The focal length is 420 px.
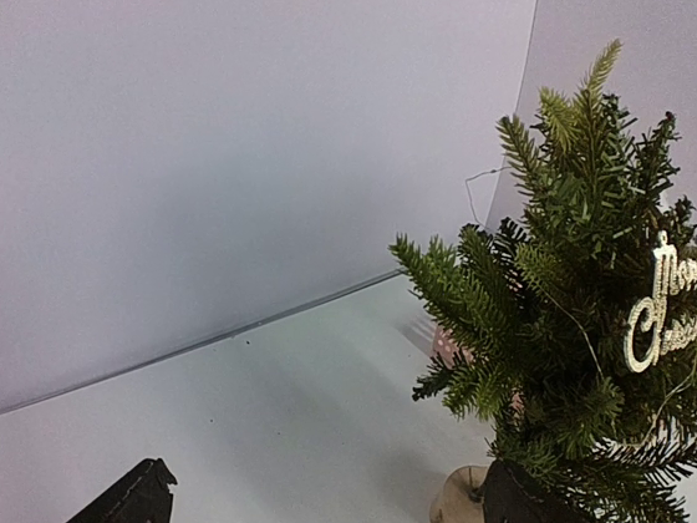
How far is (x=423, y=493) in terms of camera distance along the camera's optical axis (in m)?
0.399

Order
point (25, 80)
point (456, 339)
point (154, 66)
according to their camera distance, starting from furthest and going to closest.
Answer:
point (154, 66), point (25, 80), point (456, 339)

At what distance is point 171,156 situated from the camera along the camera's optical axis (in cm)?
42.6

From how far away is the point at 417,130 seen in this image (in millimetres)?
652

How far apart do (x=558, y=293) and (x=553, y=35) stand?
777mm

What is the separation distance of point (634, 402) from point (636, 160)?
0.130 meters

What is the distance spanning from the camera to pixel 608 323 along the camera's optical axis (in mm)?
152

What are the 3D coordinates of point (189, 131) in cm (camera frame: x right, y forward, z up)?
(-17.2, 42.6, 14.2)

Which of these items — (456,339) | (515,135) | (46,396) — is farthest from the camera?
(46,396)

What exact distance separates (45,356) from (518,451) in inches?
20.37

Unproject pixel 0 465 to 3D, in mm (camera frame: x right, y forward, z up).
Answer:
(-382, 320, -225)

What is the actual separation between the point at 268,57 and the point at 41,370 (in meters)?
0.474

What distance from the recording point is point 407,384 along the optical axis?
0.538m

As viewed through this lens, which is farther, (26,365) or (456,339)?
(26,365)

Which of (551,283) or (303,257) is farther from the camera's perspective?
(303,257)

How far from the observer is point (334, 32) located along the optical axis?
1.546ft

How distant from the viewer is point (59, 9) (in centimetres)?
27.5

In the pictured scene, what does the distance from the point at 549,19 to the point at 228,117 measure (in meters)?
0.682

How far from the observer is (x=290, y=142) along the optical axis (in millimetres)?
517

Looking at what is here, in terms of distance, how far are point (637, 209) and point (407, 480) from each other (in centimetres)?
35.7

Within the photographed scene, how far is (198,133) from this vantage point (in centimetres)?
43.4

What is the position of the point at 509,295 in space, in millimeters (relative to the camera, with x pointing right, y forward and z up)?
(89, 223, -19)

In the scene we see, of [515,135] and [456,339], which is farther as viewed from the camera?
[456,339]
